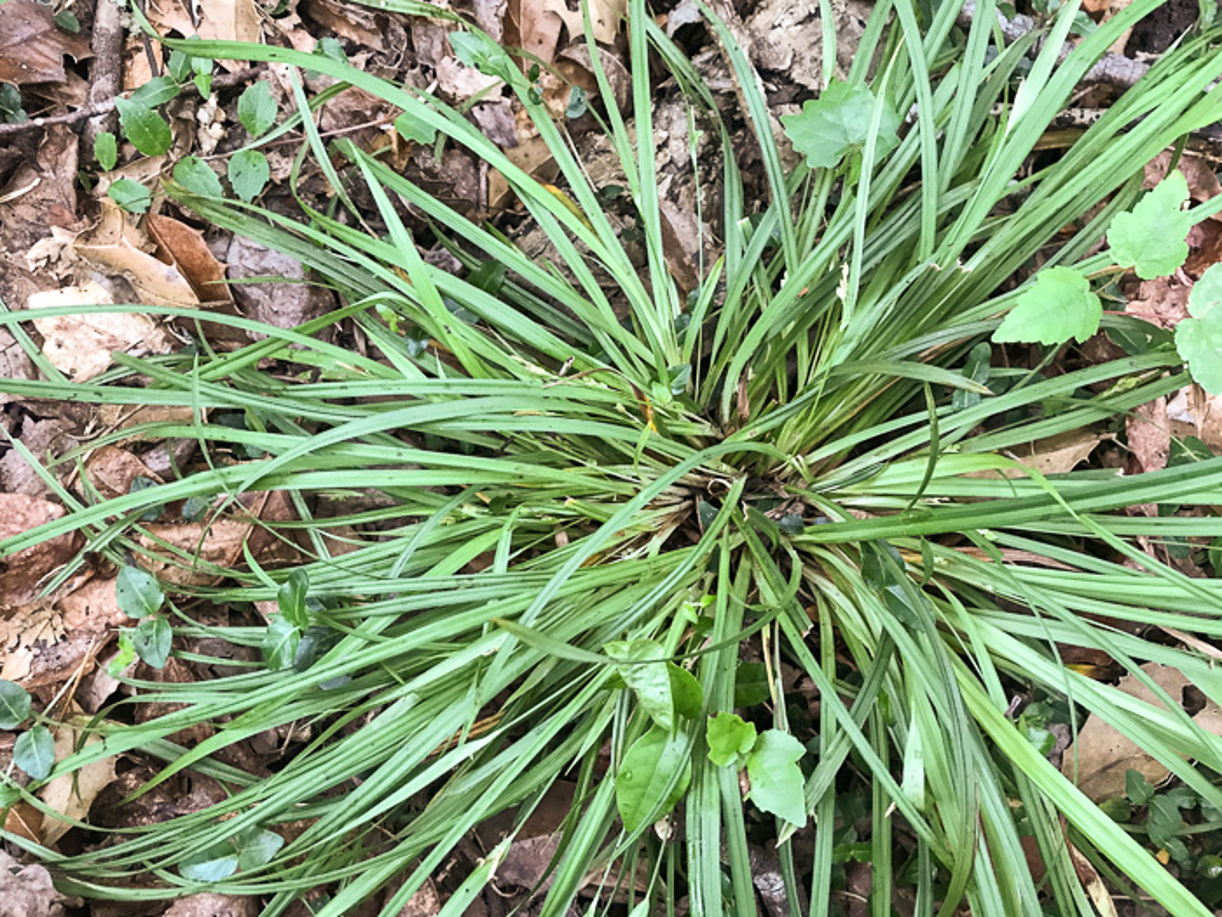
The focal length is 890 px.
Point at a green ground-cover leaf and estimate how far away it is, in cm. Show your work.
Position in the image: (840, 124)
Opposite edges: (788, 133), (898, 116)
Apparent size = √((898 - 788)² + (133 - 116)²) = 111 px
Physical size ≈ 3.8 cm
Depth = focal length · physical size / apparent size = 890 · 3.8 / 111 = 30.5 cm
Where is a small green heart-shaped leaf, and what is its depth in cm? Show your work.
Position in the image: (1154, 231)
Opposite edges: (1133, 268), (1182, 173)
Apparent size = √((1182 - 1133)² + (268 - 173)²) = 107 px
Physical size ≈ 3.0 cm
Depth = focal length · physical size / apparent size = 890 · 3.0 / 107 = 25.0 cm
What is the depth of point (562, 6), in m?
0.41
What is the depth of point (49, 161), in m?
0.40
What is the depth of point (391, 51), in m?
0.42
